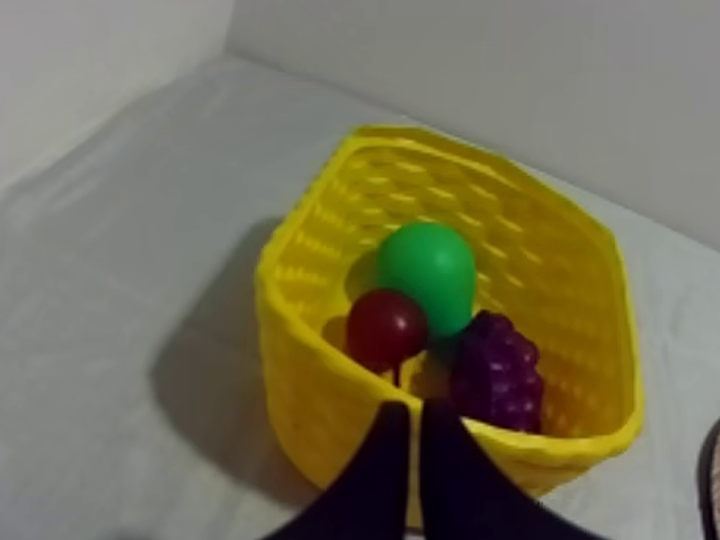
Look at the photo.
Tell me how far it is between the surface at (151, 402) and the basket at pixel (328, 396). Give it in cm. 13.2 cm.
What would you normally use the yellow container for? Holding or carrying small items.
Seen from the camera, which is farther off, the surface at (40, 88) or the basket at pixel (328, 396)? The surface at (40, 88).
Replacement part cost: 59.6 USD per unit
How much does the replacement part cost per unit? The replacement part costs 59.6 USD per unit.
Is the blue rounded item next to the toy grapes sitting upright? It's green, not blue.
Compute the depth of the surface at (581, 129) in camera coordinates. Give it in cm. 60.6 cm.
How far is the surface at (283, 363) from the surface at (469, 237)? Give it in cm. 20.7 cm.
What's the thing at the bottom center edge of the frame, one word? Gripper
